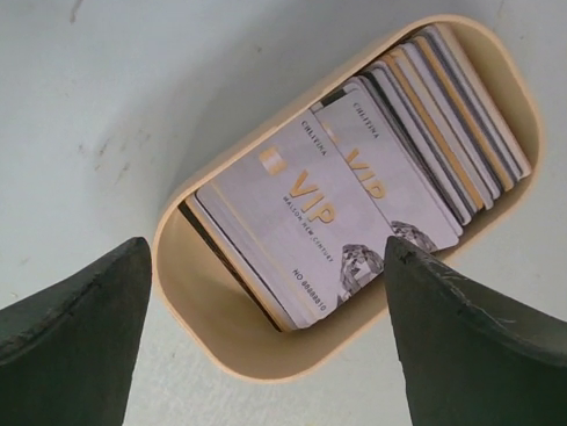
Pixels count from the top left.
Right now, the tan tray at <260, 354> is 4 in from the gripper tips.
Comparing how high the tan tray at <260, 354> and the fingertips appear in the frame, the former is lower.
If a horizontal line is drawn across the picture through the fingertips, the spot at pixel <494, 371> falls below it.
